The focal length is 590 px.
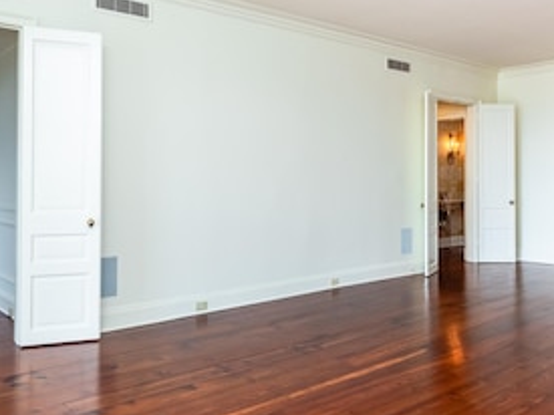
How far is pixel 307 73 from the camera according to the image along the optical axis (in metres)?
6.38

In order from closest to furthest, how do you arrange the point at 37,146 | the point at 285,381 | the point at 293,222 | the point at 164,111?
the point at 285,381, the point at 37,146, the point at 164,111, the point at 293,222

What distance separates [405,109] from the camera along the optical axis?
7.46m

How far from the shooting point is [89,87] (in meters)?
4.57

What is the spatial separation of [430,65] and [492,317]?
12.8 feet

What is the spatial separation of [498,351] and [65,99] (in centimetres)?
368

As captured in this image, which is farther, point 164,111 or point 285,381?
point 164,111

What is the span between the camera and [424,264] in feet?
24.6

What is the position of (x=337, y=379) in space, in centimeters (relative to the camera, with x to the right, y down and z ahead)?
(38, 107, 361)

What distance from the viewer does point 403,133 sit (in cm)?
742

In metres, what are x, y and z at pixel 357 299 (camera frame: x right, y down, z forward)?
(0.84, 0.95, 6.02)

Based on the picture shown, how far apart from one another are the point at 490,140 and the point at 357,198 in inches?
113

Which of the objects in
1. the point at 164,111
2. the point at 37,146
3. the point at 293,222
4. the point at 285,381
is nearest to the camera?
the point at 285,381

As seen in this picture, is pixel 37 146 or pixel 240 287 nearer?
pixel 37 146

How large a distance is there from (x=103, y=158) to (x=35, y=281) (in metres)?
1.13

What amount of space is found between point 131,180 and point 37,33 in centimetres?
134

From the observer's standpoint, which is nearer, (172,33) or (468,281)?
(172,33)

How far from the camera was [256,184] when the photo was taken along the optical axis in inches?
234

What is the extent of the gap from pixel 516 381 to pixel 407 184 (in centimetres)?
424

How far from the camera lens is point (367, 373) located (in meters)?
3.71

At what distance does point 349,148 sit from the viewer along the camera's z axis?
22.3ft

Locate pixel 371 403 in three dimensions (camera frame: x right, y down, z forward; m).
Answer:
(0.53, 1.08, 3.19)

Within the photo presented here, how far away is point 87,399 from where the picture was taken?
3.35 m
